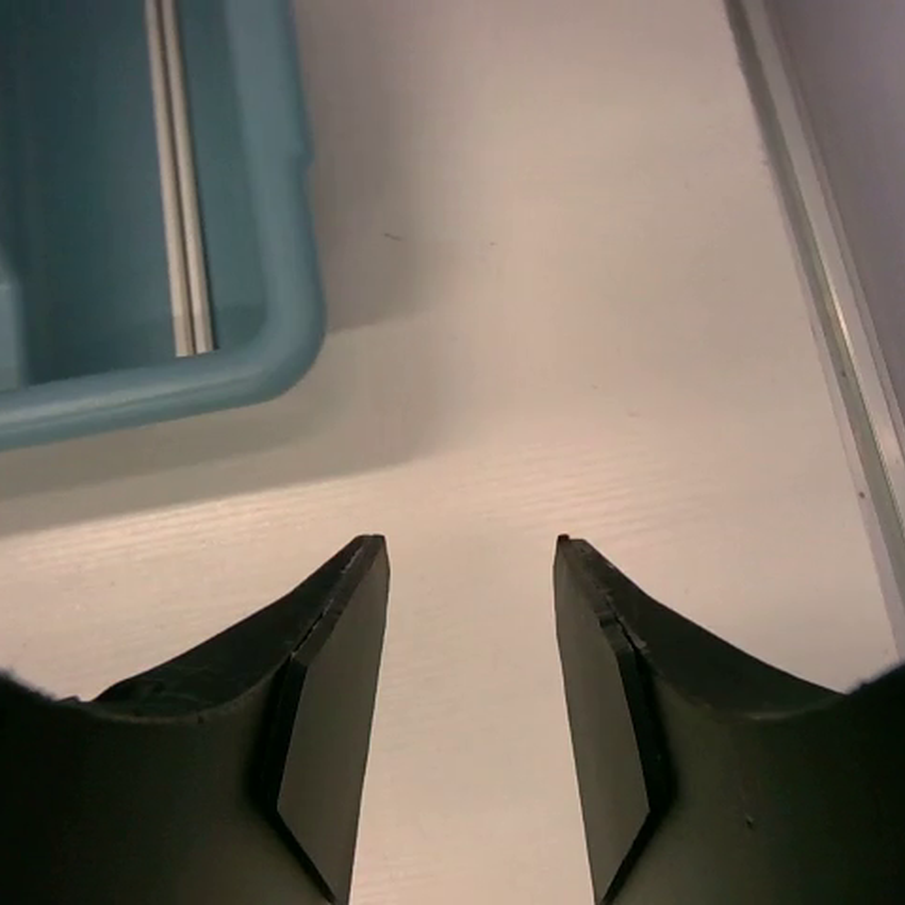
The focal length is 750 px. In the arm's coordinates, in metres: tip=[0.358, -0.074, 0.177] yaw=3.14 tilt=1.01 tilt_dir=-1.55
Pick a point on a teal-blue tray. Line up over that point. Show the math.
Teal-blue tray: pixel (40, 114)
Spot straight below the gripper: (487, 559)
Gap right in the image: about -0.193 m
Gap up in the image: about 0.194 m
Image right, in the arm's axes = (cos(yaw), sin(yaw)) = (cos(3.14), sin(3.14)) = (-1.000, 0.002)
Image up, in the arm's axes = (-sin(yaw), cos(yaw)) = (-0.002, -1.000)
Move = gap right * image right + gap up * image up = -0.193 * (-1.000, 0.002) + 0.194 * (-0.002, -1.000) = (0.193, -0.194) m
Goal = tip + move = (0.358, -0.074) + (0.193, -0.194) = (0.551, -0.268) m
Length of the move = sqrt(0.193^2 + (-0.194)^2) = 0.274 m
Already lined up (within 0.02 m)? 0.274 >= 0.02, so no
